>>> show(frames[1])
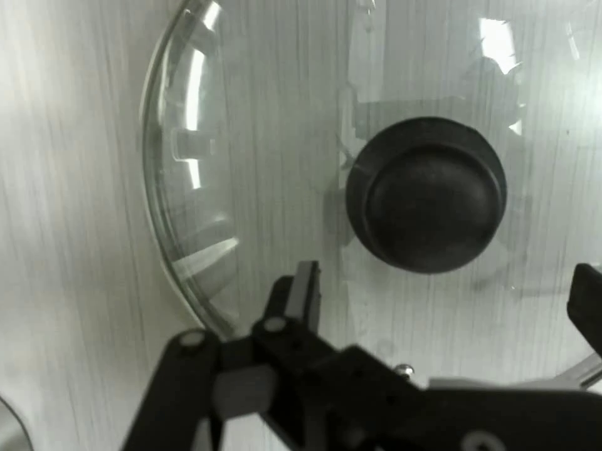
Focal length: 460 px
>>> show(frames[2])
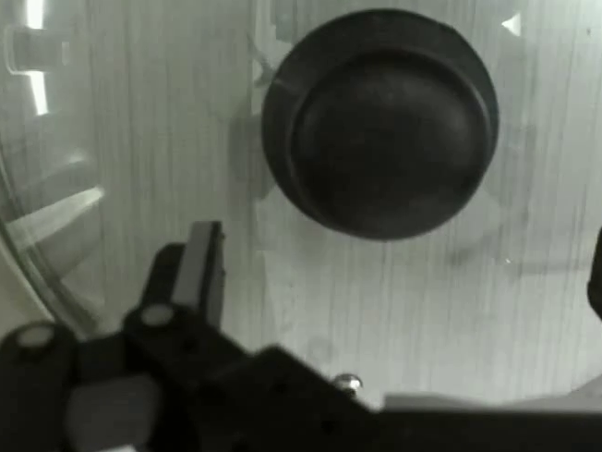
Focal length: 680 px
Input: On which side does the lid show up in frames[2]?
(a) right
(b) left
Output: a
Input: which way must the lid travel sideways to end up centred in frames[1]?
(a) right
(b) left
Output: b
